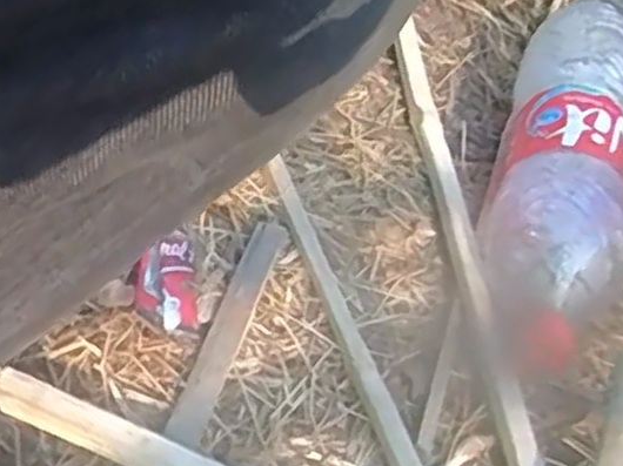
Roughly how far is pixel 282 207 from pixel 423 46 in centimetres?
23.8

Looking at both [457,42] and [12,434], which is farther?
[457,42]

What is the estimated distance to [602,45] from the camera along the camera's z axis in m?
0.584

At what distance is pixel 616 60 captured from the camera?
566 millimetres

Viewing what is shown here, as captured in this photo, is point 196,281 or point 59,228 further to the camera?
point 196,281

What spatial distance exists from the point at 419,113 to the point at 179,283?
0.771ft

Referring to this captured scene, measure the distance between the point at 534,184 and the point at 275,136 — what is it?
1.164 ft

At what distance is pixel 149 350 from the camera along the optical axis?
45.1 cm

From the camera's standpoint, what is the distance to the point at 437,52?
2.257 feet

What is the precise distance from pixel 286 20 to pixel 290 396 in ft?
1.094

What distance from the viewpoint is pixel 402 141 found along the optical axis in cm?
59.2

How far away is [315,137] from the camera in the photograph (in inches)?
22.63

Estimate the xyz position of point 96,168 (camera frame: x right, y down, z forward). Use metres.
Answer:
(-0.042, -0.013, 0.166)

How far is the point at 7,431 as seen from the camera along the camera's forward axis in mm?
421

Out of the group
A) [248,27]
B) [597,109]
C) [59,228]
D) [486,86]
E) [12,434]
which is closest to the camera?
[248,27]

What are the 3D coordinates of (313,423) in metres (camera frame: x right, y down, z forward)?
(0.001, 0.099, 0.446)

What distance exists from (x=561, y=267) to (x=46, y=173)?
1.147 ft

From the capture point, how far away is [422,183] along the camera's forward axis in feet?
1.882

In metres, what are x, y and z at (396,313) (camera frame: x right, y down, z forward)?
(0.050, 0.048, 0.507)

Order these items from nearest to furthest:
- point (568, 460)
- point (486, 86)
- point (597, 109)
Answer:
point (568, 460), point (597, 109), point (486, 86)

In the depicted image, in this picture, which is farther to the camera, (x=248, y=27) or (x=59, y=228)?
(x=59, y=228)

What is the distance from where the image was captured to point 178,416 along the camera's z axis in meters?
0.429

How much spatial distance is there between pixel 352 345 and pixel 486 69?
313mm
